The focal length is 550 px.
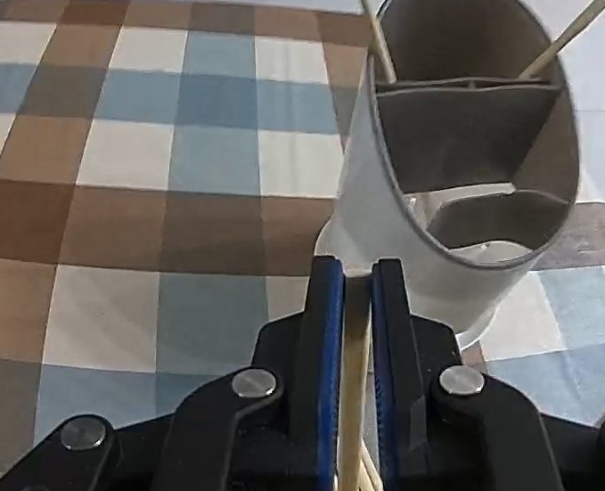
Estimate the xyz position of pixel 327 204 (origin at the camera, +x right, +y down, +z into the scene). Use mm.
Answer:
(17, -28, 372)

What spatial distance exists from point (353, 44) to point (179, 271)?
0.975 feet

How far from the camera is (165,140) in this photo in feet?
1.248

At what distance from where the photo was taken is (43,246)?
31.1 centimetres

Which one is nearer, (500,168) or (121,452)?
(121,452)

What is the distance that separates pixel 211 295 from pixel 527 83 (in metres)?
0.206

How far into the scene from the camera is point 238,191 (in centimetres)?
36.5

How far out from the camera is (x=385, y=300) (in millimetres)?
109

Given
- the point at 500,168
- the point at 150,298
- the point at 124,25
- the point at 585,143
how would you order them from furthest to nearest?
the point at 585,143, the point at 124,25, the point at 150,298, the point at 500,168

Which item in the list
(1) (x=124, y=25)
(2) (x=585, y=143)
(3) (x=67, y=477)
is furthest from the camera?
(2) (x=585, y=143)

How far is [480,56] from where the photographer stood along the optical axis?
255 millimetres

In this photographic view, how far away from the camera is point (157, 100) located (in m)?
0.403

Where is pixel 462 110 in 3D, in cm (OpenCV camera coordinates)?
(7.3, -6.0, 23.8)

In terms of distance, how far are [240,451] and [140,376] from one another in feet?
0.723

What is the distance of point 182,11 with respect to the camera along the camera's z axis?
0.483 meters

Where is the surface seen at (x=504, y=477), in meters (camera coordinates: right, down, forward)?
(0.025, 0.031, 0.064)

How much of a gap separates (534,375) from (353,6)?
3.725 ft

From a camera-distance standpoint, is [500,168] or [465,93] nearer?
[465,93]

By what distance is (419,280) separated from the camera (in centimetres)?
24.0

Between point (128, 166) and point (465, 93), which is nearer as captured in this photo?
point (465, 93)

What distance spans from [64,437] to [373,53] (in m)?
0.189

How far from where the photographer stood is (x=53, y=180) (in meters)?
0.341

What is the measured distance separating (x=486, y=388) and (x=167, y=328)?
0.239m
